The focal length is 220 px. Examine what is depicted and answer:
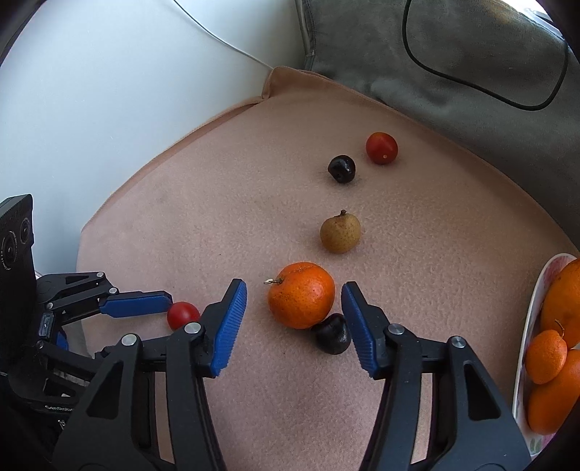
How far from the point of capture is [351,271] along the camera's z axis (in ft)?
0.489

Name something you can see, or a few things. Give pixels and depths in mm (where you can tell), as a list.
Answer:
- flowered plate [535,301]
- mandarin [302,295]: 116 mm
- brown fruit [340,233]: 144 mm
- dark cherry [331,339]: 113 mm

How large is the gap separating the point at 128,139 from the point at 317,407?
13.75 inches

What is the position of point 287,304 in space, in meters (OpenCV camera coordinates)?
(-0.002, 0.041, 0.117)

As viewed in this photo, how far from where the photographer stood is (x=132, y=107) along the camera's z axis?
0.656ft

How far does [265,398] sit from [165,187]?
24.1cm

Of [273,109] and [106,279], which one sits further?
[273,109]

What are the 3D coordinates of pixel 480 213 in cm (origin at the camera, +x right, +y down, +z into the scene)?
(16.9, -1.4, 14.7)

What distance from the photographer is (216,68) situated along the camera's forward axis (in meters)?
0.239

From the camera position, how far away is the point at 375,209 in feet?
0.565

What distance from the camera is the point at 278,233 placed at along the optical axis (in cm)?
17.6

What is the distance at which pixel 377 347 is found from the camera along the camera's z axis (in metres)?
0.067

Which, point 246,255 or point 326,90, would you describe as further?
point 326,90

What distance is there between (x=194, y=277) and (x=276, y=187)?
0.106 m

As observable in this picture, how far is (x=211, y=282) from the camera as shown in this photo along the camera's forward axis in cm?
15.9

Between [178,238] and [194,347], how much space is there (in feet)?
0.473

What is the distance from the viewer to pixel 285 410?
10.2 centimetres

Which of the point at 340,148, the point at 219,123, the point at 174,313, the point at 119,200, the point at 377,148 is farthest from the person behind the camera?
the point at 219,123
